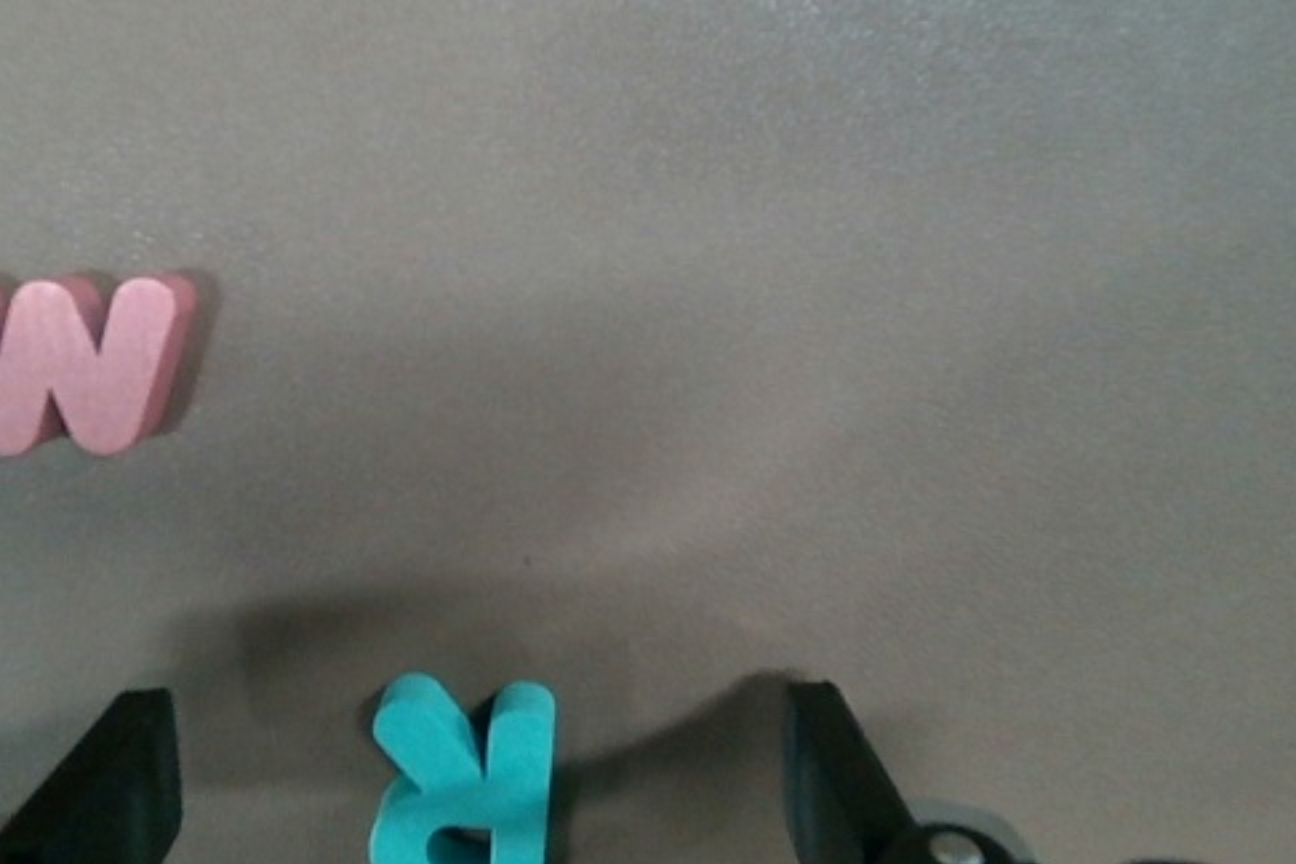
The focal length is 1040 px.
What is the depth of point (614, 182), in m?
0.140
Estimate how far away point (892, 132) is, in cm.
13.8
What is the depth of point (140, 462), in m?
0.148
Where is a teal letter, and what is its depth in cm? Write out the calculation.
Pixel: (465, 820)
Endpoints: (385, 795), (548, 806)
Apparent size = √((548 − 385)² + (806 − 795)²) = 163 px
Actual size ≈ 2.3 cm
Depth = focal length × actual size / apparent size = 1040 × 2.3 / 163 = 14.7 cm
